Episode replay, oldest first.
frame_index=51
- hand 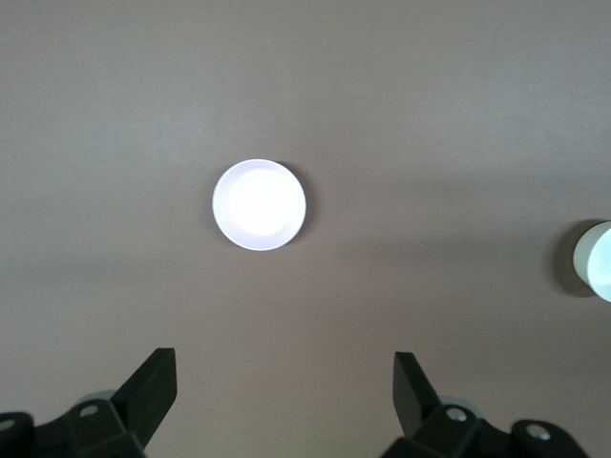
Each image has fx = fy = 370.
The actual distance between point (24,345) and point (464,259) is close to 0.68m.
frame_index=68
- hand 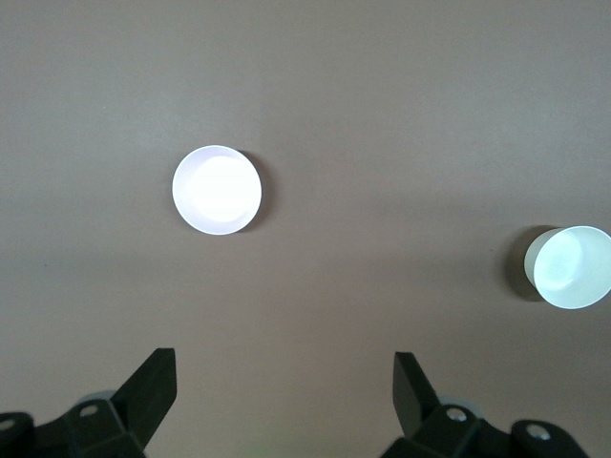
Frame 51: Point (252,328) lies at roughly 0.56m from the camera.
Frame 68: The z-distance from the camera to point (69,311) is 0.58m.
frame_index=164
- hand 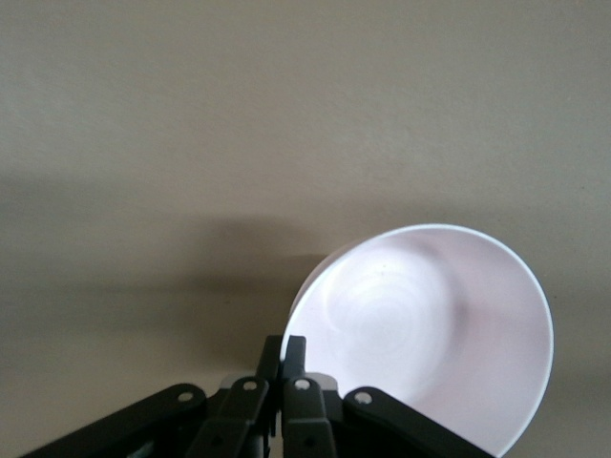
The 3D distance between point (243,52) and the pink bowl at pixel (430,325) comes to 0.21m.
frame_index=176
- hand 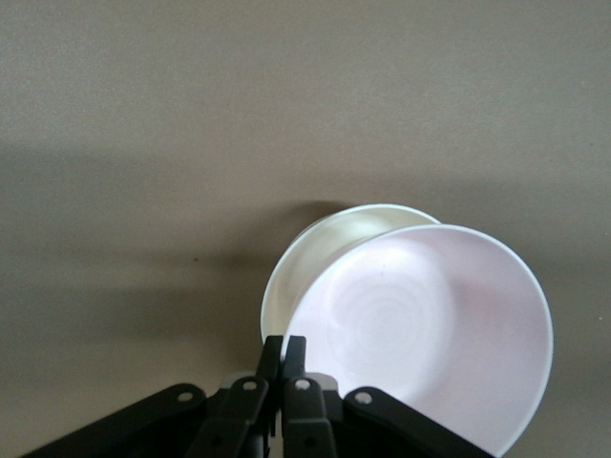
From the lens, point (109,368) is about 0.22m away.
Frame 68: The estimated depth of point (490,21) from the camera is 0.49m.
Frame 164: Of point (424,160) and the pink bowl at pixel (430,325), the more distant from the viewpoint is point (424,160).
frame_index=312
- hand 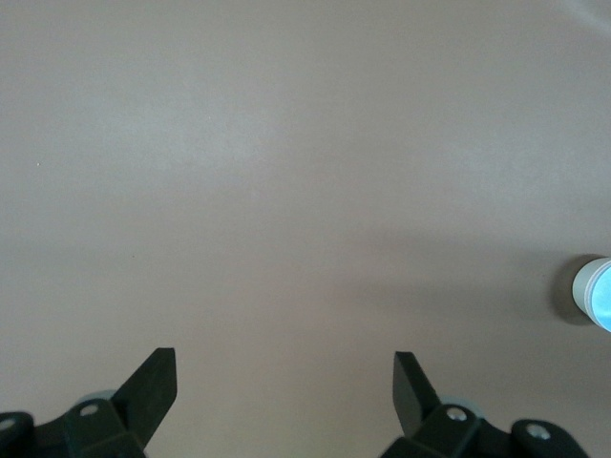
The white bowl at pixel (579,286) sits 0.58m from the camera.
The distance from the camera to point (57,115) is 0.58m.
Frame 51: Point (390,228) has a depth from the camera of 0.53m.
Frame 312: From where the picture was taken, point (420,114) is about 0.57m away.
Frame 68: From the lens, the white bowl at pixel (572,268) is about 0.53m away.
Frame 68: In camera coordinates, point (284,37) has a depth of 0.50m.
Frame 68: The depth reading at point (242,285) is 0.56m.
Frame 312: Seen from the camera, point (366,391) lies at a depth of 0.63m.
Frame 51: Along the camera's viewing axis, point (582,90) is 0.49m out.
